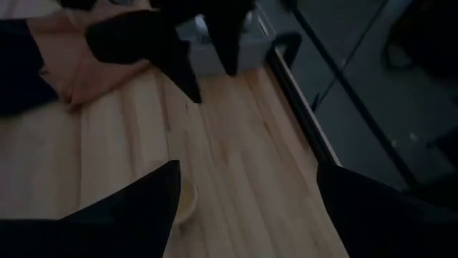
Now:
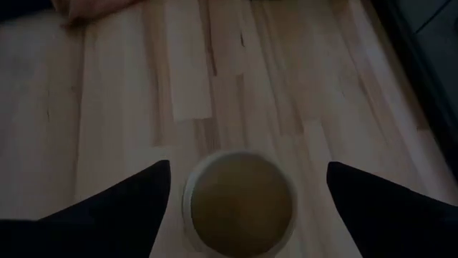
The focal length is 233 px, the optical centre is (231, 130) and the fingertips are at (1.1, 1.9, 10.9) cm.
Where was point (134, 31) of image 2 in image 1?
[113, 107]
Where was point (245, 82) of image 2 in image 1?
[189, 134]
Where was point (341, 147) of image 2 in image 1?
[254, 168]
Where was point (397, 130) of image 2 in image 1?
[289, 151]
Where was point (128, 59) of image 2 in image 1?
[111, 126]
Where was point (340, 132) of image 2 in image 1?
[252, 159]
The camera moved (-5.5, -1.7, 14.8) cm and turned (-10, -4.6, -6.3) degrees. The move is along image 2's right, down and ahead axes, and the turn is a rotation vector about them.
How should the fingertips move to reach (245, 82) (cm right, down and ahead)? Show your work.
Same point in image 1: (189, 134)
Lens distortion: small
With the camera's turn undone = (189, 134) rotated by (10, 4.6, 6.3) degrees = (210, 90)
Disparity in x = 210 − 245 = -35 px
Pixels from centre = 210 − 231 = -21 px
Depth = (focal length × move right − pixels from centre × move ahead) / disparity = (233 × (-5.5) − (-21) × 14.8) / (-35) = (-1281.5 − (-310.8)) / (-35) = -970.7 / (-35) = 27.7 cm
Right of the camera = (x − centre x) × depth / focal length = (245 − 231) × 27.7 / 233 = 1.7 cm
Down from the camera = (y − centre y) × depth / focal length = (82 − 130) × 27.7 / 233 = -5.7 cm
From the fingertips = (right, down, depth) − fingertips = (1.7, -5.7, 27.7) − (1.1, 1.9, 10.9) = (0.6, -7.6, 16.8) cm
Between the fingers? no
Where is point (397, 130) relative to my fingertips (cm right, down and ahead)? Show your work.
Same point in image 1: (289, 151)
Lens distortion: small
With the camera's turn undone = (289, 151) rotated by (10, 4.6, 6.3) degrees = (309, 118)
Disparity in x = 309 − 397 = -88 px
Pixels from centre = 309 − 231 = 78 px
Depth = (focal length × move right − pixels from centre × move ahead) / disparity = (233 × (-5.5) − 78 × 14.8) / (-88) = (-1281.5 − 1154.4) / (-88) = -2435.9 / (-88) = 27.7 cm
Right of the camera ≈ 20.1 cm
Down from the camera ≈ -0.1 cm
From the fingertips = (right, down, depth) − fingertips = (20.1, -0.1, 27.7) − (1.1, 1.9, 10.9) = (19.0, -2.0, 16.8) cm
Between the fingers? no
